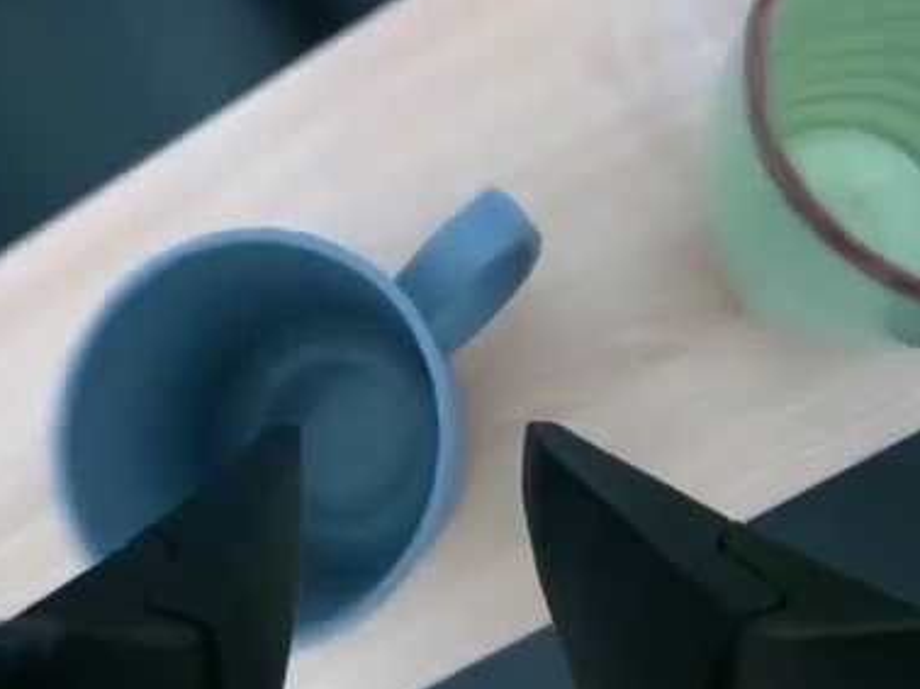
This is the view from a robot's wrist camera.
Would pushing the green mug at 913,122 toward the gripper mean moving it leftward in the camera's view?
Yes
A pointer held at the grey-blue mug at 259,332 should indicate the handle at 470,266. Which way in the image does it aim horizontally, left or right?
Right
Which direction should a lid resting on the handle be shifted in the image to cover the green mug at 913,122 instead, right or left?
Right
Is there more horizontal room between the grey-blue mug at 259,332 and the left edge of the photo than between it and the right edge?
No
